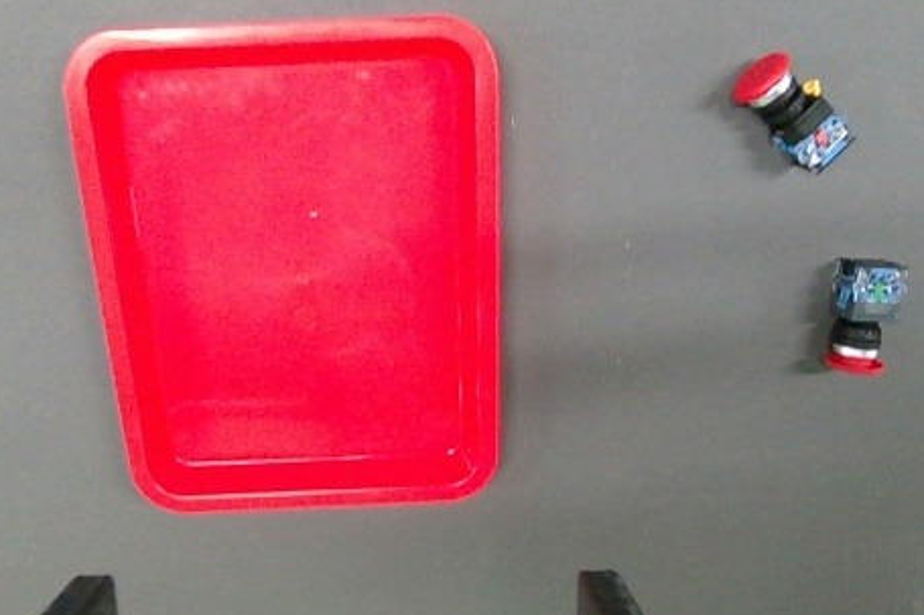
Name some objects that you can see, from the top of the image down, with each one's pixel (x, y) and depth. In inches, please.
- small toy figure: [801, 122]; 19.2 in
- red plastic tray: [293, 228]; 21.0 in
- small toy figure: [866, 293]; 20.9 in

